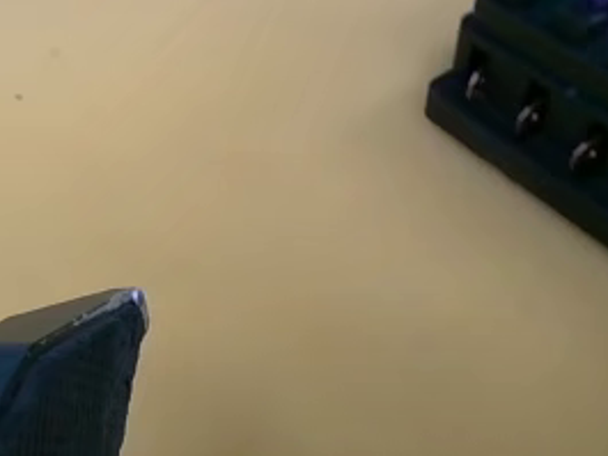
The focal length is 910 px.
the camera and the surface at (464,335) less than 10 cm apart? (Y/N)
N

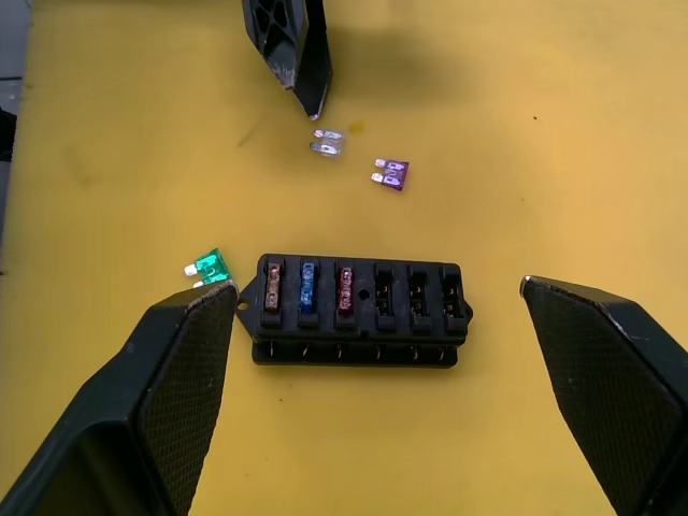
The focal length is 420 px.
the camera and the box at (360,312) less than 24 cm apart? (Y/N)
Y

